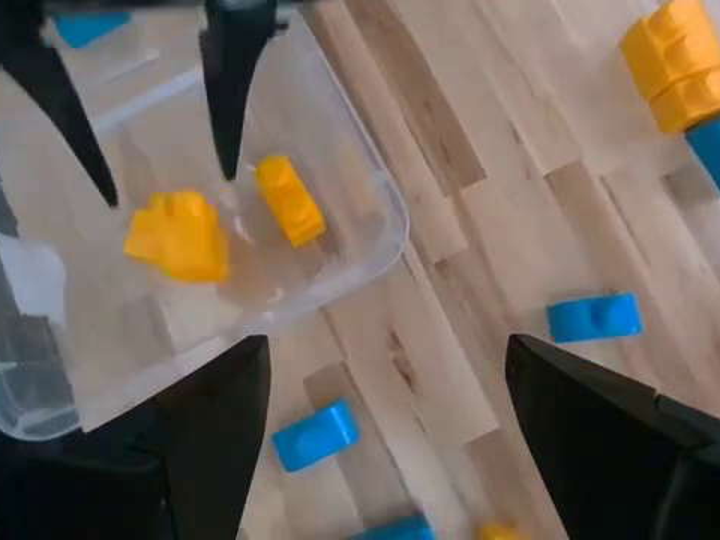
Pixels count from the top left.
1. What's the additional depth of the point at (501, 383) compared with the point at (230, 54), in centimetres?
19.7 centimetres.
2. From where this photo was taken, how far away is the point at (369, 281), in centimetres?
41.8 centimetres.
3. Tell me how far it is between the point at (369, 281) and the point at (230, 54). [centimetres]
24.3 centimetres.
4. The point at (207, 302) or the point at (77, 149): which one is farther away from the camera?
The point at (207, 302).
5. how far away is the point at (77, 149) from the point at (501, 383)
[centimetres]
34.2 centimetres.
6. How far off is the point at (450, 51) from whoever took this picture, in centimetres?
45.6 centimetres.
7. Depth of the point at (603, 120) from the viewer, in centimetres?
44.3 centimetres.
